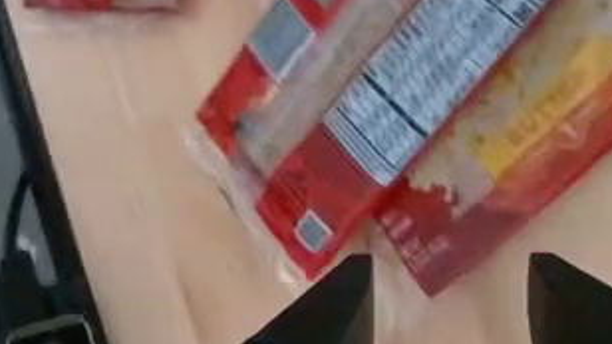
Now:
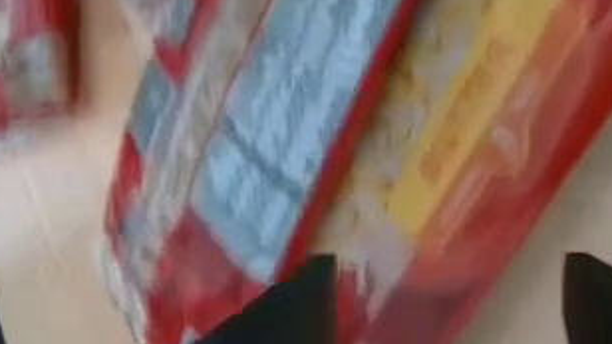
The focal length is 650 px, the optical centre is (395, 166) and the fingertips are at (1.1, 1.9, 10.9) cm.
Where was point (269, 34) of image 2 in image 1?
[416, 23]
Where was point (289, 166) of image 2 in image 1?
[420, 116]
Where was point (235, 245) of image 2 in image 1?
[363, 158]
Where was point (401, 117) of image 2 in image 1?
[497, 100]
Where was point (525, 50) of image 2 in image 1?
[596, 83]
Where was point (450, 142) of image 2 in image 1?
[533, 123]
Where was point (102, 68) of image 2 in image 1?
out of view
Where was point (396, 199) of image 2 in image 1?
[485, 150]
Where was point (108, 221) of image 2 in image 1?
[205, 113]
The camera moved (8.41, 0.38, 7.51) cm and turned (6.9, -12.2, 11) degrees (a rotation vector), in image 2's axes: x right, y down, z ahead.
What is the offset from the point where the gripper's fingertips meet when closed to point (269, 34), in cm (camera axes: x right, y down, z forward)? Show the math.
Same point in image 1: (416, 23)
Lens distortion: small
Without the rotation = (416, 23) rotated by (-6.9, 12.2, -11) degrees = (534, 86)
Disparity in x = 534 − 269 = 265 px
Pixels from centre = 534 − 395 = 139 px
Depth = (focal length × move right − pixels from centre × move ahead) / disparity = (650 × 8.41 − 139 × 7.51) / 265 = (5466.5 − 1043.89) / 265 = 4422.61 / 265 = 16.7 cm
Right of the camera = (x − centre x) × depth / focal length = (269 − 395) × 16.7 / 650 = -3.2 cm
Down from the camera = (y − centre y) × depth / focal length = (34 − 166) × 16.7 / 650 = -3.4 cm
From the fingertips = (right, down, depth) − fingertips = (-3.2, -3.4, 16.7) − (1.1, 1.9, 10.9) = (-4.3, -5.3, 5.8) cm
Is that point where the fingertips would close? no
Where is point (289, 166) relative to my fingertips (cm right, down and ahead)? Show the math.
Same point in image 1: (420, 116)
Lens distortion: small
Without the rotation = (420, 116) rotated by (-6.9, 12.2, -11) degrees = (558, 176)
Disparity in x = 558 − 289 = 269 px
Pixels from centre = 558 − 395 = 163 px
Depth = (focal length × move right − pixels from centre × move ahead) / disparity = (650 × 8.41 − 163 × 7.51) / 269 = (5466.5 − 1224.13) / 269 = 4242.37 / 269 = 15.8 cm
Right of the camera = (x − centre x) × depth / focal length = (289 − 395) × 15.8 / 650 = -2.6 cm
Down from the camera = (y − centre y) × depth / focal length = (166 − 166) × 15.8 / 650 = 0.0 cm
From the fingertips = (right, down, depth) − fingertips = (-2.6, 0.0, 15.8) − (1.1, 1.9, 10.9) = (-3.7, -1.9, 4.9) cm
Is that point where the fingertips would close? no
